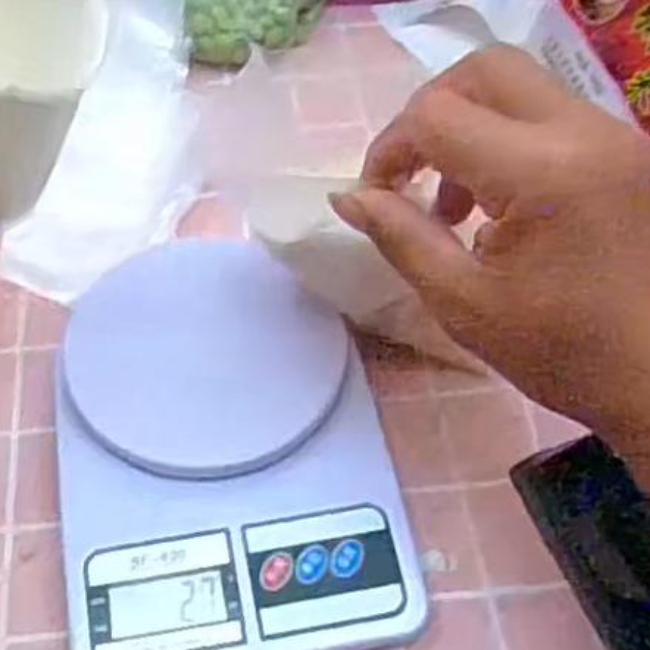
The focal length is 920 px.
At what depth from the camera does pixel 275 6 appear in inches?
21.51

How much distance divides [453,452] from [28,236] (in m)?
0.234

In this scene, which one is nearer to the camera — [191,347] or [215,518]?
[215,518]

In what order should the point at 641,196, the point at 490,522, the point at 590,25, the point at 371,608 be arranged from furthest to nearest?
the point at 590,25 > the point at 490,522 > the point at 371,608 > the point at 641,196

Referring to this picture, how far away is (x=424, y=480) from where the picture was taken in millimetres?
412

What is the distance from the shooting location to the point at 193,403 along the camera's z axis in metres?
0.399

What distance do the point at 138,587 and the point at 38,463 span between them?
8.5cm

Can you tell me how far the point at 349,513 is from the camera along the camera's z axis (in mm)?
376

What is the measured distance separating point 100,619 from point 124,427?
0.081m

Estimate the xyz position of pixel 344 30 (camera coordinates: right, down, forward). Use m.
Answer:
(0.012, -0.188, 0.589)

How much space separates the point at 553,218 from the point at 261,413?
0.573 feet

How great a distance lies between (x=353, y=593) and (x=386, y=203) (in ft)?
0.507

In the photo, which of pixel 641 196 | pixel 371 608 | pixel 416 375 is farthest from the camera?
pixel 416 375

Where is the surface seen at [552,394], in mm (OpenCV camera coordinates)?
(71, 22, 297)

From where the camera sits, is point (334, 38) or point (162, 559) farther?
point (334, 38)

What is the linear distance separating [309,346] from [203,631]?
0.130 m

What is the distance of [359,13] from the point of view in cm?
59.6

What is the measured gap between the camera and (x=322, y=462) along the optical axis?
1.272 ft

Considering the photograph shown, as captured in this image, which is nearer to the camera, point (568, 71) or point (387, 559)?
point (387, 559)

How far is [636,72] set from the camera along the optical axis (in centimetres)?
47.8

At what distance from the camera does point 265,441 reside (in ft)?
1.284

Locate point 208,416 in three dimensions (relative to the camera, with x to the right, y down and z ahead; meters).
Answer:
(-0.051, 0.040, 0.396)

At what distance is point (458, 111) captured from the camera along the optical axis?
27.6 centimetres
